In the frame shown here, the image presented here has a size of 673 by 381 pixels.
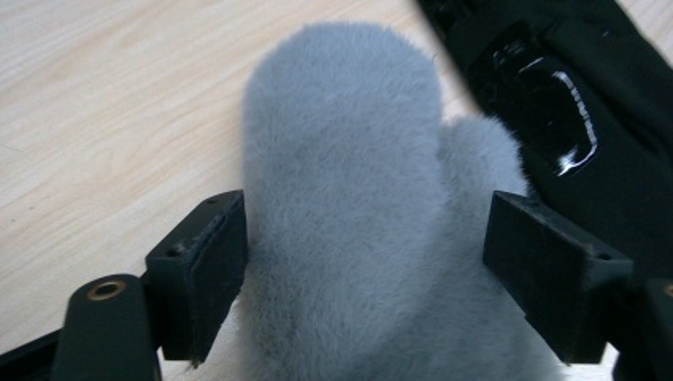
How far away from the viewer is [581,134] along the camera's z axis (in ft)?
0.424

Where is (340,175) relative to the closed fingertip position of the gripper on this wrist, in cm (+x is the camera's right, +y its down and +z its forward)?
(-0.8, -1.3, 1.0)

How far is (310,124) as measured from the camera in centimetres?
13.7

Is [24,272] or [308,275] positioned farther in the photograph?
[24,272]

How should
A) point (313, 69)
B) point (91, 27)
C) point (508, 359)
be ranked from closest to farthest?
point (508, 359) → point (313, 69) → point (91, 27)

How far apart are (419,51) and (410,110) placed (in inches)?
1.63

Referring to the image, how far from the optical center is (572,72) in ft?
0.457

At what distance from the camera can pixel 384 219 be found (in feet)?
0.369

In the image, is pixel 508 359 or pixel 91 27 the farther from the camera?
pixel 91 27

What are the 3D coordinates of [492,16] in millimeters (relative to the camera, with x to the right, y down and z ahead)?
(73, -81, 159)

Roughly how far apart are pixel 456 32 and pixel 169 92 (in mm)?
142

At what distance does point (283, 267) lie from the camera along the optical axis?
0.104 metres

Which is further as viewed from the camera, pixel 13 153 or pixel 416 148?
pixel 13 153

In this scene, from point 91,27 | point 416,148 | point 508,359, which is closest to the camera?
point 508,359

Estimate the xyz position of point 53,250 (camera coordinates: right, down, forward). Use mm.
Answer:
(-113, 24, 136)

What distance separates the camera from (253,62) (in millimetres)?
174

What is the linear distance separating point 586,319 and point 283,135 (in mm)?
109

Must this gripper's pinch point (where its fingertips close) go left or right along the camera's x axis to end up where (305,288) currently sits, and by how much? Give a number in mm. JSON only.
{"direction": "left", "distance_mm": 19}

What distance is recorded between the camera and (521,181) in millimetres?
121

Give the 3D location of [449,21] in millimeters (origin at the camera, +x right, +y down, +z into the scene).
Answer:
(56, -84, 169)

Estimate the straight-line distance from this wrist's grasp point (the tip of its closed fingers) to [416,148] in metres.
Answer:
0.036

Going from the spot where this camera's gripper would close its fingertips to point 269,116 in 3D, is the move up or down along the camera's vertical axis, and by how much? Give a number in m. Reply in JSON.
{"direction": "up", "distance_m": 0.038}

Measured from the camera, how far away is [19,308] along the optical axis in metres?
0.127

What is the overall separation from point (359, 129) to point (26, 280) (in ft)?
0.463

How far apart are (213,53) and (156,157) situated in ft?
0.210

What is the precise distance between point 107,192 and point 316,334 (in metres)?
0.113

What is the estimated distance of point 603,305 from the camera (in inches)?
2.57
